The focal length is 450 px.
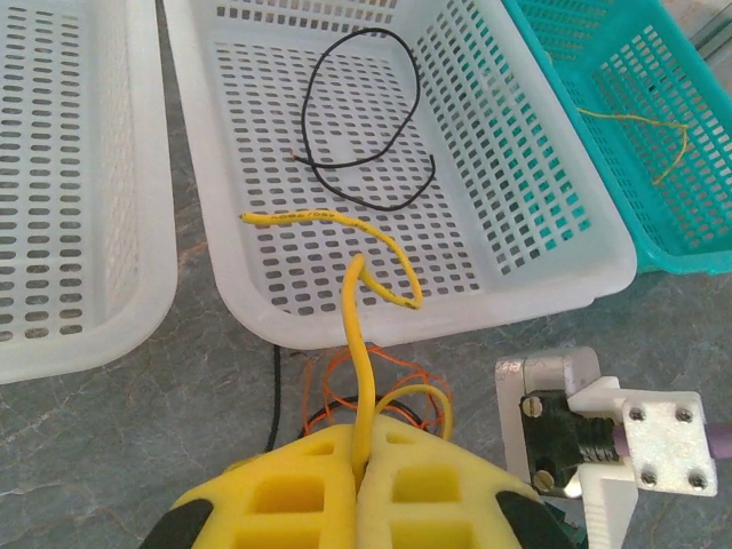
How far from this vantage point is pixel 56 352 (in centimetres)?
15.2

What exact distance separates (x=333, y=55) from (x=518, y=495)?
17.02 inches

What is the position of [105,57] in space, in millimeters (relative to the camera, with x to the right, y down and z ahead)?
(-167, -143, 292)

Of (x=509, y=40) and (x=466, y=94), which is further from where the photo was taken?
(x=466, y=94)

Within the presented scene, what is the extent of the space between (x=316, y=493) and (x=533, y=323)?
341 mm

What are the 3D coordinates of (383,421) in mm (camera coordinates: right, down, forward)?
(5, 29, 88)

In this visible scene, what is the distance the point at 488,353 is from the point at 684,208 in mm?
318

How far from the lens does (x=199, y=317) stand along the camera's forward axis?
279 mm

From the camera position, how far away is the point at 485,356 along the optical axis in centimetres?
34.3

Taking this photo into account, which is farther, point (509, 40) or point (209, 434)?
point (509, 40)

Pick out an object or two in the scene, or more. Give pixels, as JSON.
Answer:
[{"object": "yellow cable", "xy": [356, 343]}]

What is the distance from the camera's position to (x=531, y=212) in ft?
1.12

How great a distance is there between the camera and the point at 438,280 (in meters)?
0.35

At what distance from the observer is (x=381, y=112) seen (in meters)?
0.41

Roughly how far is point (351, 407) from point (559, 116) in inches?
9.99

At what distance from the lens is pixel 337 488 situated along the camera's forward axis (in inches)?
2.54

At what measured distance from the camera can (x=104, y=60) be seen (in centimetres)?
29.7

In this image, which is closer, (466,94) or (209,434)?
(209,434)
